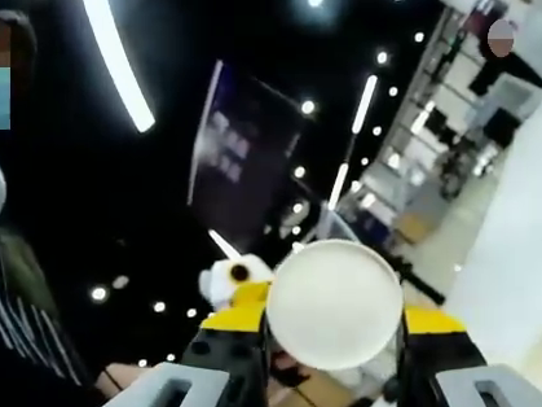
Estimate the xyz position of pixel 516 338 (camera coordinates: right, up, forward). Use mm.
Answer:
(308, -194, 221)

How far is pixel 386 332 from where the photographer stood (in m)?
0.084

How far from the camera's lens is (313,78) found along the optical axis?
3.493 m

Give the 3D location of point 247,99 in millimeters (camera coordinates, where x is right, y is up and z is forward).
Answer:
(-69, 270, 689)

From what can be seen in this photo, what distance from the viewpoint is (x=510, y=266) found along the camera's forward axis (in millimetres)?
360

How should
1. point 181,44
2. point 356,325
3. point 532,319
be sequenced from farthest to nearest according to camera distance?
point 181,44
point 532,319
point 356,325

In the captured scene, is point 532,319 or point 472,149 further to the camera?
point 472,149

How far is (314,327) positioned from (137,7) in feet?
8.034

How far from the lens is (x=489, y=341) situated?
10.99 inches

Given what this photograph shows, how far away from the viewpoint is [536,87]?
1.112 metres

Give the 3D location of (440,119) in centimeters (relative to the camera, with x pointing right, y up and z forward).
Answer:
(290.4, 146.1, 397.3)

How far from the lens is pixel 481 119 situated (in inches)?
130.65

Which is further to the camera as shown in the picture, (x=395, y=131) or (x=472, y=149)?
(x=395, y=131)

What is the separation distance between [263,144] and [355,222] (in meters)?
5.998

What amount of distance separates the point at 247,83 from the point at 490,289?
737 mm

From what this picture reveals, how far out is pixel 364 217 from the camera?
20.218ft

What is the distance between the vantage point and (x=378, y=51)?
3.810m

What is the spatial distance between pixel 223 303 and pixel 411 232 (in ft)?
18.131

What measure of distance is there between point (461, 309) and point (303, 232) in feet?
21.082

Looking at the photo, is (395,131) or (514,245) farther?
(395,131)

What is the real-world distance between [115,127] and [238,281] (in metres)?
2.578

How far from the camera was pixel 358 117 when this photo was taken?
471.1 centimetres

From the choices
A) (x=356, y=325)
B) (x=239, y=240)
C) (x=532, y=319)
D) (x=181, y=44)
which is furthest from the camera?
(x=181, y=44)
